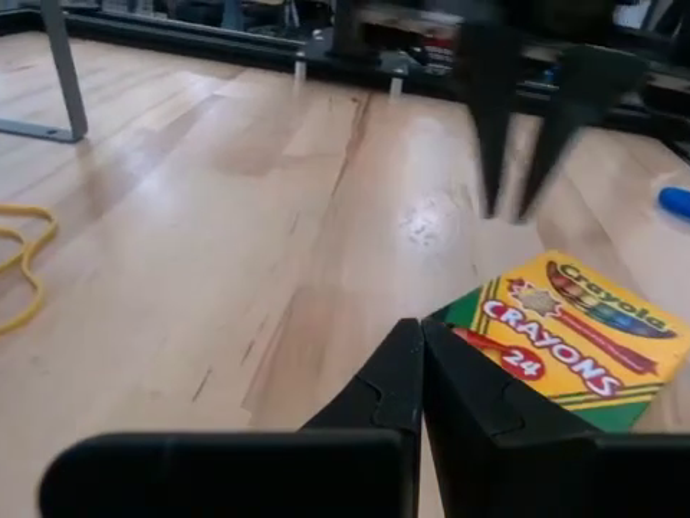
What is the distance between the camera and the spot at pixel x=22, y=485, in inches? Leave out the unit. -> 5.3
Is the table at x=417, y=216 further back in the scene than the spot at pixel x=348, y=167? Reply YES or NO. -> NO
Is the spot at pixel x=654, y=183 farther from the camera than the spot at pixel x=140, y=376? Reply YES or NO. -> YES
Estimate the distance that separates the spot at pixel x=22, y=485 and the table at x=417, y=216. (Unit: inches) Leave out the unit. -> 8.8
